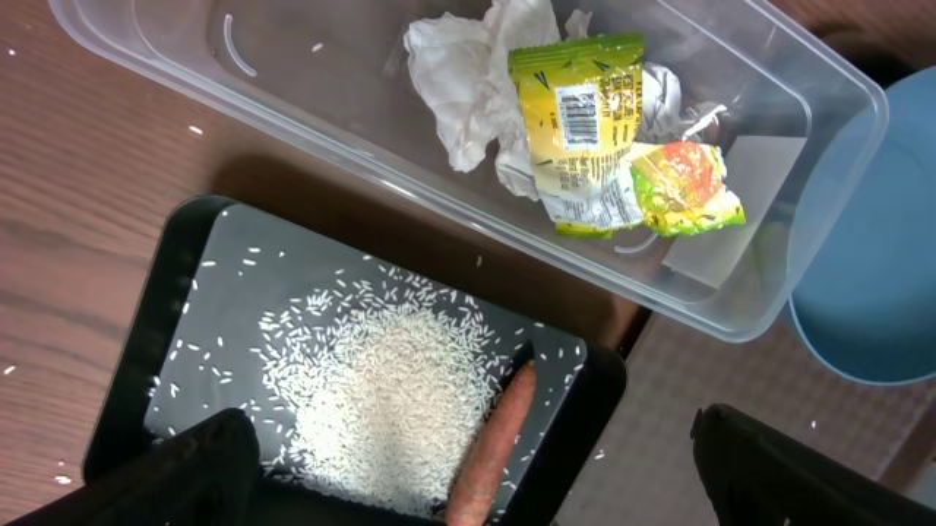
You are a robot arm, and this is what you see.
how should the end effector move to reach the yellow-green wrapper located at (x=578, y=123), relative to itself
Measure in cm. Positive means right and down and forward.
Answer: [+4.9, -3.4, +15.3]
